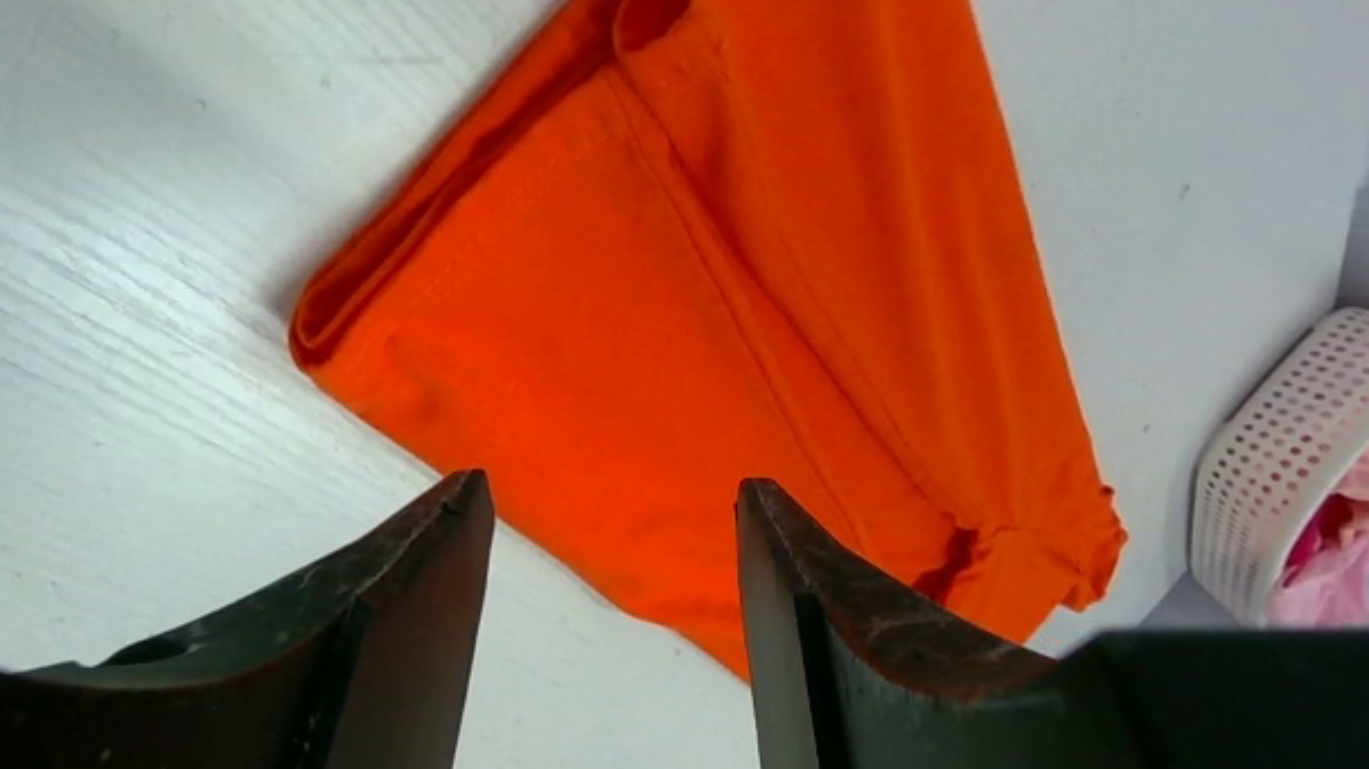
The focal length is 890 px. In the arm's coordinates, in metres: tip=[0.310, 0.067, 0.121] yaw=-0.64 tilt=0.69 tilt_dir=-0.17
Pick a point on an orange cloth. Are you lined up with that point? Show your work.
Orange cloth: at (716, 246)
Going straight down, the gripper lands at: (402, 300)
Offset right in the image ~ 0.099 m
Offset up in the image ~ -0.015 m, after correcting for the viewing angle (in raw pixels, the point is above the landing spot)
Image right, in the arm's axes = (cos(yaw), sin(yaw)) = (cos(-0.64), sin(-0.64)) = (0.802, -0.597)
Image up, in the arm's axes = (-sin(yaw), cos(yaw)) = (0.597, 0.802)
Move = offset right * image right + offset up * image up = 0.099 * (0.802, -0.597) + (-0.015) * (0.597, 0.802) = (0.070, -0.071) m
New position = tip + move = (0.310, 0.067) + (0.070, -0.071) = (0.380, -0.004) m
Length of the move = sqrt(0.070**2 + (-0.071)**2) = 0.100 m
Lined up (within 0.02 m)? 0.100 >= 0.02, so no
